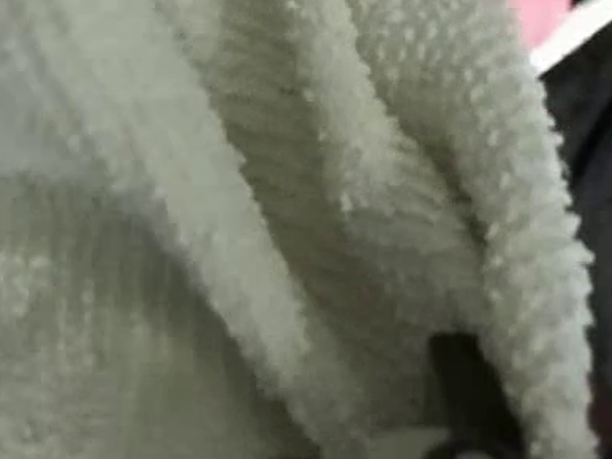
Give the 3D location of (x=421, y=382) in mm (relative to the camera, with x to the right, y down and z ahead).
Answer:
(16, 21, 159)

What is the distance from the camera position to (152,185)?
16.4cm

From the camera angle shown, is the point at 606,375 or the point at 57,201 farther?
the point at 606,375

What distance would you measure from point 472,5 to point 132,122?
52 mm

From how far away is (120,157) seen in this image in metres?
0.165

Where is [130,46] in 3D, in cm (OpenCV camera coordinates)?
(-2.5, -2.6, 16.7)

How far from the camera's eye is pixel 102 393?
0.525 feet

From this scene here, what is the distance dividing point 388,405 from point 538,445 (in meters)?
0.027

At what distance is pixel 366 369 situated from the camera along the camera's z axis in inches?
6.36

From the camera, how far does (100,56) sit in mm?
165

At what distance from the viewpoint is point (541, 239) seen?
150mm

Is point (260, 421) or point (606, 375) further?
point (606, 375)

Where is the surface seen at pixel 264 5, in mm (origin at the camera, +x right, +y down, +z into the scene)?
(-6, -34, 176)

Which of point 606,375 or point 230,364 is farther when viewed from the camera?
point 606,375

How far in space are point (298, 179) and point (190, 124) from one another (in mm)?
18

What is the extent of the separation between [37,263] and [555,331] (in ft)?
0.240

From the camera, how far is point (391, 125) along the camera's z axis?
0.563ft

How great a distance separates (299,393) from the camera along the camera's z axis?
15.6 centimetres

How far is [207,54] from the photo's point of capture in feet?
0.580

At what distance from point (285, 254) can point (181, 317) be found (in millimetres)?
18

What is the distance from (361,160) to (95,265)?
41mm
